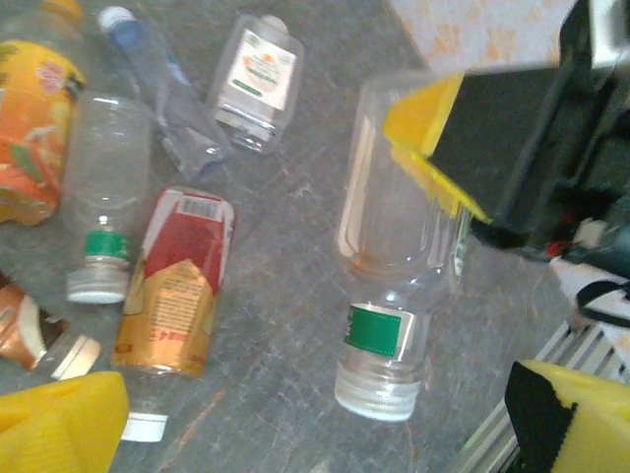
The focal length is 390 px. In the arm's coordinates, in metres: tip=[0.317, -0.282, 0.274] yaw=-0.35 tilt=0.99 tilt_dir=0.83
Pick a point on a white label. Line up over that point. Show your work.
White label: at (261, 71)
Where the gripper would land: (154, 404)
Offset right in the image ≈ 0.048 m
Offset up in the image ≈ 0.320 m
Image right, in the arm's axes = (cos(yaw), sin(yaw)) = (cos(-0.35), sin(-0.35)) = (0.939, -0.343)
Image up, in the arm's axes = (-sin(yaw), cos(yaw)) = (0.343, 0.939)
Move = offset right · image right + offset up · image up = 0.048 · (0.939, -0.343) + 0.320 · (0.343, 0.939) = (0.155, 0.284) m
Target = tip + move = (0.317, -0.282) + (0.155, 0.284) = (0.472, 0.002) m
Distance to move = √(0.155² + 0.284²) = 0.324 m
Lined up before moving (within 0.02 m)? 0.324 ≥ 0.02, so no
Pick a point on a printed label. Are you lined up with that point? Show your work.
Printed label: at (40, 83)
Where the gripper would land: (154, 404)
Offset right in the image ≈ -0.124 m
Offset up in the image ≈ 0.218 m
Image right, in the arm's axes = (cos(yaw), sin(yaw)) = (cos(-0.35), sin(-0.35)) = (0.939, -0.343)
Image up, in the arm's axes = (-sin(yaw), cos(yaw)) = (0.343, 0.939)
Move = offset right · image right + offset up · image up = -0.124 · (0.939, -0.343) + 0.218 · (0.343, 0.939) = (-0.042, 0.247) m
Target = tip + move = (0.317, -0.282) + (-0.042, 0.247) = (0.275, -0.035) m
Distance to move = √((-0.042)² + 0.247²) = 0.251 m
Lined up (within 0.02 m)? 0.251 ≥ 0.02, so no
